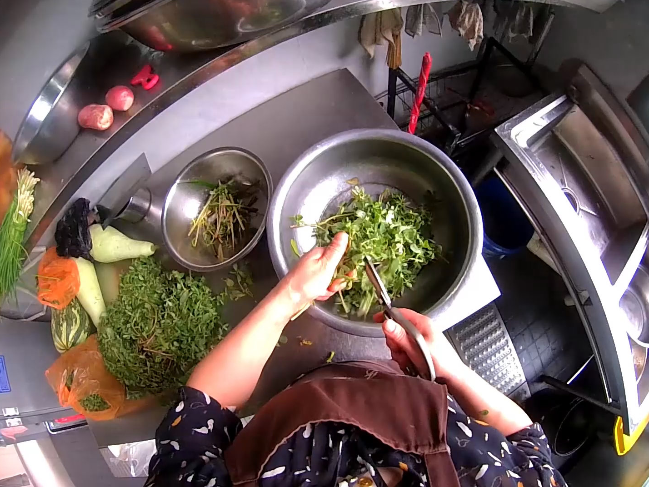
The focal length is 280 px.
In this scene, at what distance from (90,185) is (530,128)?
1.302 metres

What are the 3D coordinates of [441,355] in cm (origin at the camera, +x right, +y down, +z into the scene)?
(14.6, 13.8, 30.7)

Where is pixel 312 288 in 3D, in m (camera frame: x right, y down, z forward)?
(-0.015, 0.056, 0.349)

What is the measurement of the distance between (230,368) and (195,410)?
74mm

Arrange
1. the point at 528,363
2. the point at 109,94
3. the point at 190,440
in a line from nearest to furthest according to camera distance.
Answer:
1. the point at 190,440
2. the point at 109,94
3. the point at 528,363

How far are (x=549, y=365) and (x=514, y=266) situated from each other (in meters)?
0.747

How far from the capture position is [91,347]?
51.5 centimetres

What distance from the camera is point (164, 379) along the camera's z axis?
565mm

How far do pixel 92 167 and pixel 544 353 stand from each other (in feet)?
6.658

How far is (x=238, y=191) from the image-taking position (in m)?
0.645

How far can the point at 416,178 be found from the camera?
582mm

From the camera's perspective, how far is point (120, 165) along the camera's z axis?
2.058 ft

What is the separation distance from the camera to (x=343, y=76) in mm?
716

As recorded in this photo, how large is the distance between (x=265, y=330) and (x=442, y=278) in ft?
1.212

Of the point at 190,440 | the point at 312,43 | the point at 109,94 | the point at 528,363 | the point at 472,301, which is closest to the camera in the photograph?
the point at 190,440

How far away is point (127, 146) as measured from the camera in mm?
599

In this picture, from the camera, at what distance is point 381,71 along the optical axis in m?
0.793

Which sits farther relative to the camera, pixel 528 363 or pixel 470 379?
pixel 528 363

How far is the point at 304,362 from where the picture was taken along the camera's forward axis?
54.9 cm

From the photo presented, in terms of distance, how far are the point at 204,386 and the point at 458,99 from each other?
4.451 ft

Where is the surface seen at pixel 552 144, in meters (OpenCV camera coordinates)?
(0.905, -0.410, 0.776)

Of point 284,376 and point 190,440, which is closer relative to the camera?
point 190,440
